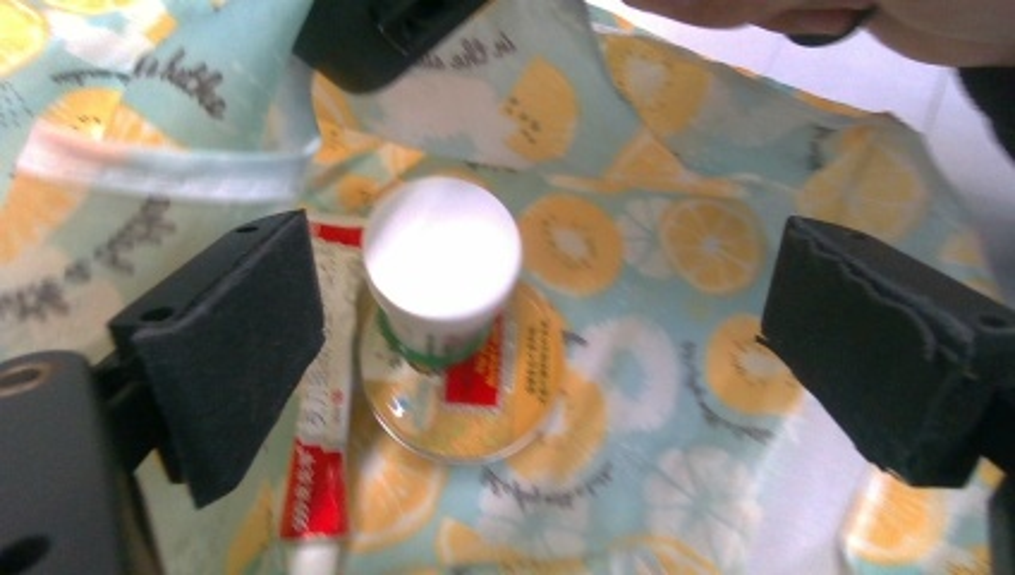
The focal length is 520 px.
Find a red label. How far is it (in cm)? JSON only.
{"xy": [314, 518], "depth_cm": 15.6}
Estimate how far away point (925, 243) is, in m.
0.193
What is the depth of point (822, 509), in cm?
19.7
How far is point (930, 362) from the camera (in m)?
0.064
